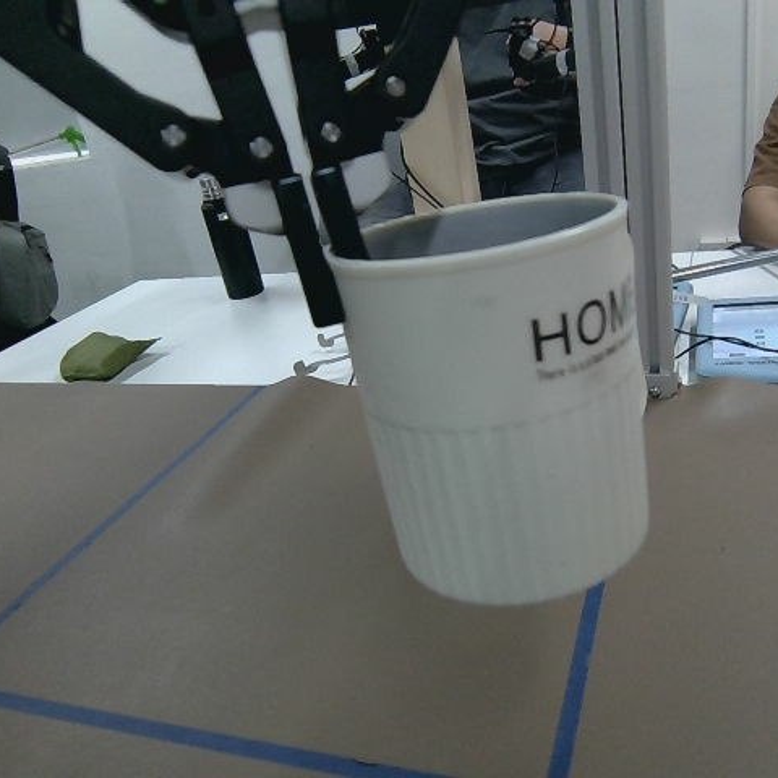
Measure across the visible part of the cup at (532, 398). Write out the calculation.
True size ≈ 10.6 cm
Endpoints: (367, 424), (644, 382)
Size in the image = sqrt((644 - 367)^2 + (424 - 382)^2) = 280 px
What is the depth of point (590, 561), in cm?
28.1
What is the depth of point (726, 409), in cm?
62.0
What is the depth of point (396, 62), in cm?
24.0
